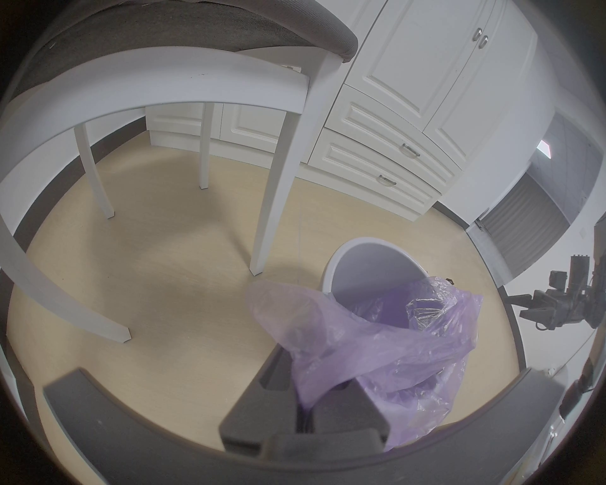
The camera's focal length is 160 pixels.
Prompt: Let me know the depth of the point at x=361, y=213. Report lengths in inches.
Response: 29.9 inches

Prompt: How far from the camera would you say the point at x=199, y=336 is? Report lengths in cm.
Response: 26.3 centimetres

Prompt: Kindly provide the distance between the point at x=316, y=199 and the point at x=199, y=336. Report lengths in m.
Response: 0.630 metres

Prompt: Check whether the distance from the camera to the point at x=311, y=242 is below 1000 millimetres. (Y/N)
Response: Y

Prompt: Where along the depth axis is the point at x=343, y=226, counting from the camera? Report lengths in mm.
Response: 641 millimetres

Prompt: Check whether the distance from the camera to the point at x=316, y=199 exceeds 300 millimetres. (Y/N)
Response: Y

